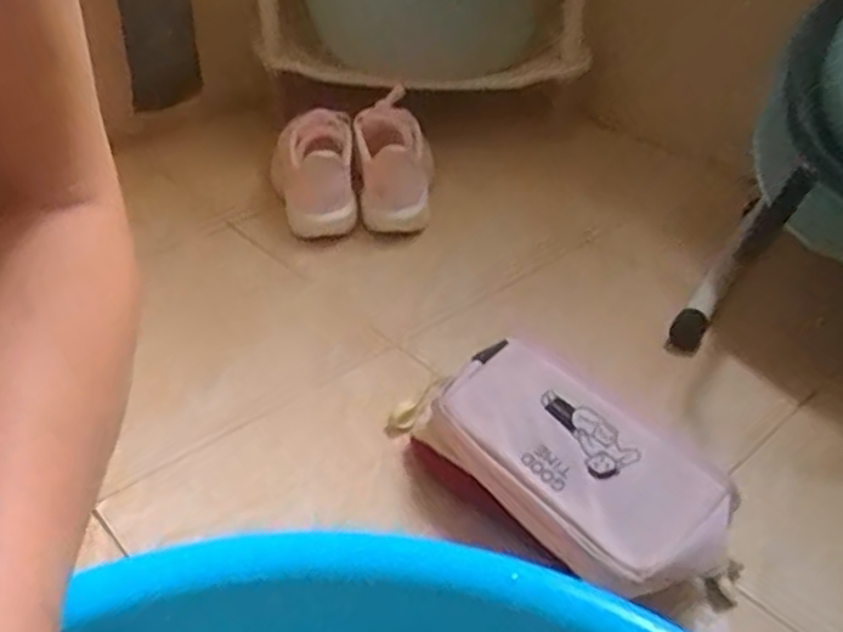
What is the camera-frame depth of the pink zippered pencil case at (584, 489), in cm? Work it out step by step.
Edge pixels: (423, 393), (733, 603)
Real size across the line of sight ≈ 27.6 cm
Size in the image = √((733 − 423)² + (603 − 393)²) = 374 px
Focal length ≈ 780 px
Depth = focal length × real size / size in the image = 780 × 27.6 / 374 = 57.6 cm
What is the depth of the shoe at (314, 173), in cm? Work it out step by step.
Edge pixels: (308, 111), (317, 238)
Real size across the line of sight ≈ 14.9 cm
Size in the image = √((317 − 308)² + (238 − 111)²) = 127 px
Depth = focal length × real size / size in the image = 780 × 14.9 / 127 = 91.5 cm
